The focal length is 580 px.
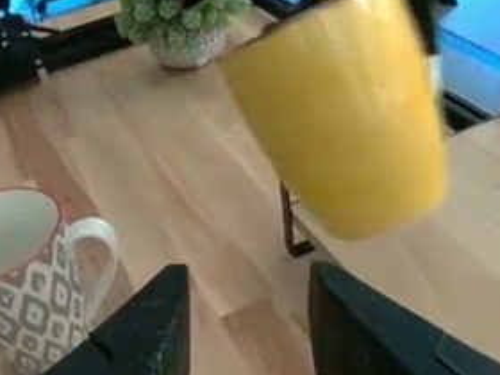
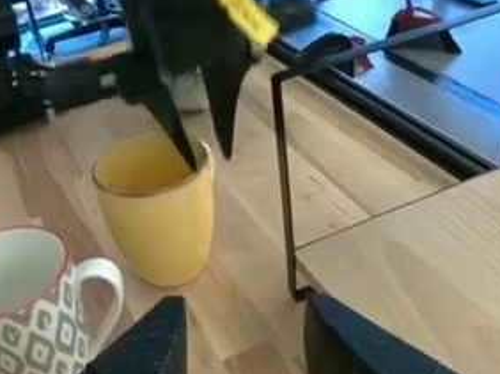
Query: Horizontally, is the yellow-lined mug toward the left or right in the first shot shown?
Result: Right.
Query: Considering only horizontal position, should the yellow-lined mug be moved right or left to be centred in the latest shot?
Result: Right.
